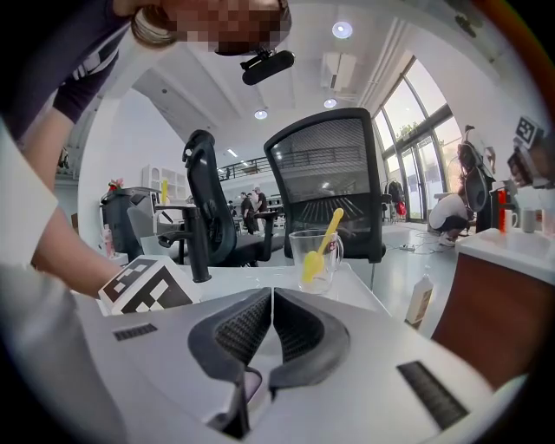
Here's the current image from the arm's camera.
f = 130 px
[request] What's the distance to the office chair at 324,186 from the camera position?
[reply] About 0.53 m from the camera.
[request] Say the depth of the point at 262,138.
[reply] It's 5.25 m away.
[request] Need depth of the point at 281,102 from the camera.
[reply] Looks like 4.20 m.
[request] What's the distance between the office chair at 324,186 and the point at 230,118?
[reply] About 6.50 m apart.
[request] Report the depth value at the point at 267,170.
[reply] It's about 5.73 m away.
